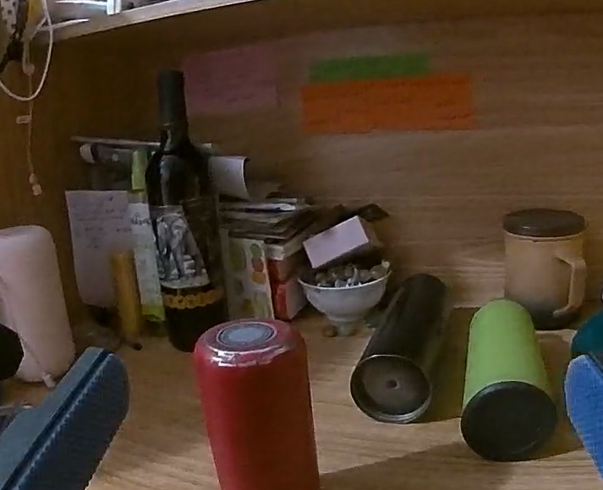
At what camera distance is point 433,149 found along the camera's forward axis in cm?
59.8

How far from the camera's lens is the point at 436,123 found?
0.589 m

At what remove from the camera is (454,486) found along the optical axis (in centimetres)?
31.1

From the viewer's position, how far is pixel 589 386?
0.094 m

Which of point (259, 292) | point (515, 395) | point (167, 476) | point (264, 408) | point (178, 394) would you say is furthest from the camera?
point (259, 292)

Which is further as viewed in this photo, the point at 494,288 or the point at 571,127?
the point at 494,288

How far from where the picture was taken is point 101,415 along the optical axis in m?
0.099

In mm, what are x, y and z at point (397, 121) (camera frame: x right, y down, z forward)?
(114, -148, 606)

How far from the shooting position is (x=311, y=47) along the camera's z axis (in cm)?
62.0

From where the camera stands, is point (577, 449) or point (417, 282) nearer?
point (577, 449)

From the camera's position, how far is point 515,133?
55.6cm

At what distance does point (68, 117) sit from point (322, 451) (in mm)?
494

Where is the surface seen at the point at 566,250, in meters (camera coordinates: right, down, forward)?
(0.266, 0.009, 0.479)

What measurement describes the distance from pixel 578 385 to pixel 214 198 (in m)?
0.476

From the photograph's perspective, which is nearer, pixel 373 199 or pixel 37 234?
pixel 37 234

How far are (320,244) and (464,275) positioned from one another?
0.605 ft

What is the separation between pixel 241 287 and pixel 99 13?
1.203ft

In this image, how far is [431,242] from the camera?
2.059 ft

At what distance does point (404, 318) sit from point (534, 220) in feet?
0.638

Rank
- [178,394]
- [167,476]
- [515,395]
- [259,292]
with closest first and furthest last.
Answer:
[515,395]
[167,476]
[178,394]
[259,292]

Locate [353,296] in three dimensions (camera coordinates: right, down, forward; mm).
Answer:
(57, 57, 574)

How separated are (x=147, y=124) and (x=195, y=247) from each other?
11.58 inches

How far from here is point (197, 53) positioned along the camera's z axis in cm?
68.3
